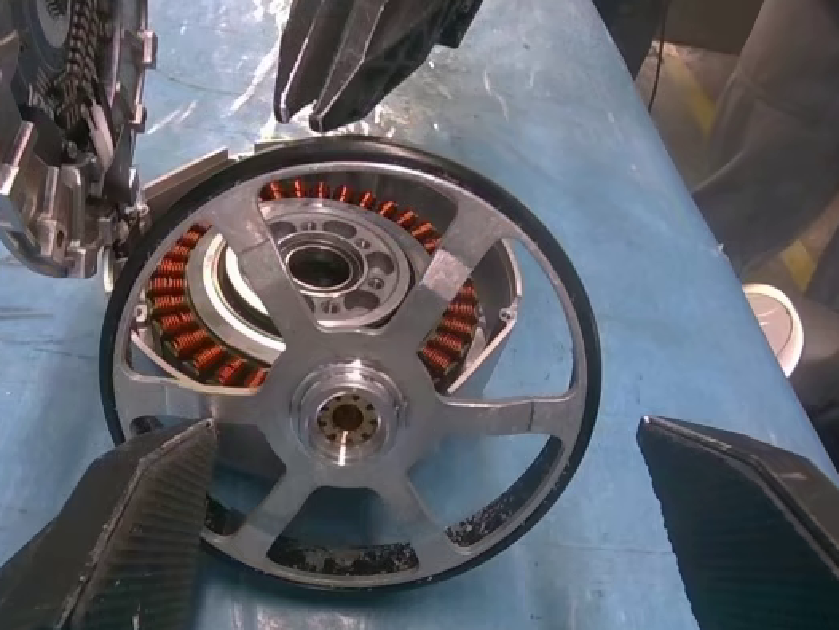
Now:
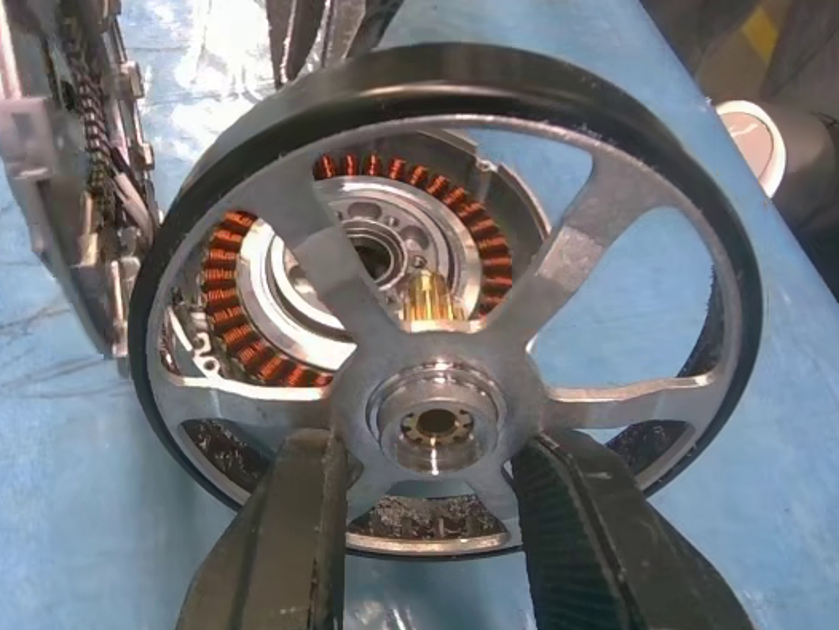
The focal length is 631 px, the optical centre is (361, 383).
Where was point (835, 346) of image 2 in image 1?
hidden
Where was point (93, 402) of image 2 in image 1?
[13, 350]
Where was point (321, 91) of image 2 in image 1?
moved
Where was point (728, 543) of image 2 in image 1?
out of view
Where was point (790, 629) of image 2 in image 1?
out of view
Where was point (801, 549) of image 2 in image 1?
out of view
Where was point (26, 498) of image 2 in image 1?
out of view
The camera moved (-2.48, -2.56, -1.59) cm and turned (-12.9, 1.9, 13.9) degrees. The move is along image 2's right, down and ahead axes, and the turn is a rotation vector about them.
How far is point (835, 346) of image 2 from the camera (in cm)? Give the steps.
Same point in image 1: hidden, so can't triangulate
Depth: about 18.4 cm
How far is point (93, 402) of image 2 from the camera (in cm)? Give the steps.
Same point in image 1: (13, 350)
Lens distortion: small
Without the rotation = (13, 350) rotated by (12.9, -1.9, -13.9) degrees = (-38, 295)
Shift in x = -38 - 93 = -131 px
Pixels from centre = -38 - 361 = -399 px
Depth = (focal length * move right - pixels from centre * move ahead) / shift = (631 * (-2.48) - (-399) * (-1.59)) / (-131) = (-1564.88 - 634.41) / (-131) = -2199.29 / (-131) = 16.8 cm
